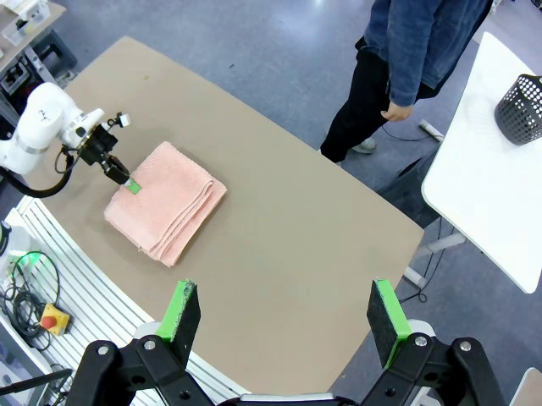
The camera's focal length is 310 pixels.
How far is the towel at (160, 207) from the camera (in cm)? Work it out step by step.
True size ≈ 23.6 cm
Endpoints: (133, 243), (194, 163)
Size in the image = √((194 − 133)² + (243 − 163)²) = 101 px
Depth = focal length × true size / size in the image = 310 × 23.6 / 101 = 72.4 cm
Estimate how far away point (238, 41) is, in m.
2.039
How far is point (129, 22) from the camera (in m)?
2.067
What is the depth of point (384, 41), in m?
0.796
